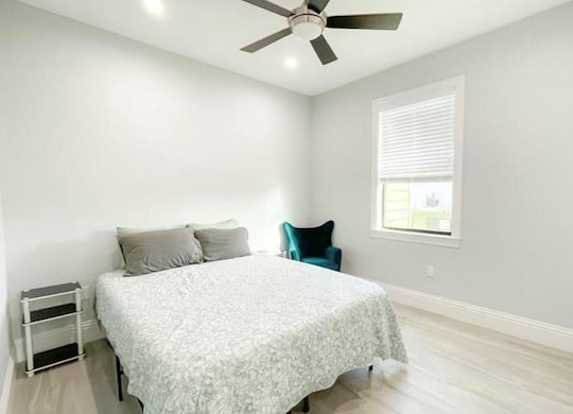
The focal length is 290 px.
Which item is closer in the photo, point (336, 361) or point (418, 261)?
point (336, 361)

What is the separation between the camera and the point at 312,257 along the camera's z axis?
4066 millimetres

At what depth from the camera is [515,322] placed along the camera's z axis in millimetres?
2492

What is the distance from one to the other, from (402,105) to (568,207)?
1.88 m

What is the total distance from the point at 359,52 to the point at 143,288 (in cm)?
300

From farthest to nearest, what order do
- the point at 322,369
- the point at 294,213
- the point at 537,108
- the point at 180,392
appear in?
the point at 294,213 → the point at 537,108 → the point at 322,369 → the point at 180,392

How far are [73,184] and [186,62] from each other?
1.70 meters

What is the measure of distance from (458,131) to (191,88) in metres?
2.89

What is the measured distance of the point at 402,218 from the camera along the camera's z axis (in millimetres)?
3485

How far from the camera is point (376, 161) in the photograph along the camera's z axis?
12.1 feet

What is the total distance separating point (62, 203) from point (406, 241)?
11.2ft

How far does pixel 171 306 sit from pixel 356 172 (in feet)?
9.37

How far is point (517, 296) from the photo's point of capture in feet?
8.14

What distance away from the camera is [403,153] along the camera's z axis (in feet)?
11.1

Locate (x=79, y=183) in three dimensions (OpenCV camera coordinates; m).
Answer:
(-1.81, -0.21, 2.73)

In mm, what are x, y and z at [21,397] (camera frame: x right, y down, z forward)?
(-1717, 1246, 2031)

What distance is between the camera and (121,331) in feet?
5.79

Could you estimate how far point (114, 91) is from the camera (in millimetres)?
2903

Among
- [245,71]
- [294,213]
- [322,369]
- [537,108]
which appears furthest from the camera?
[294,213]

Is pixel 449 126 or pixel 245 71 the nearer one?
pixel 449 126

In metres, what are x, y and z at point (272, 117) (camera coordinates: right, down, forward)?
(-0.18, -1.23, 4.07)

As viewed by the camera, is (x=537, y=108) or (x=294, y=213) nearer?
(x=537, y=108)

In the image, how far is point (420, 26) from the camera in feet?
8.40
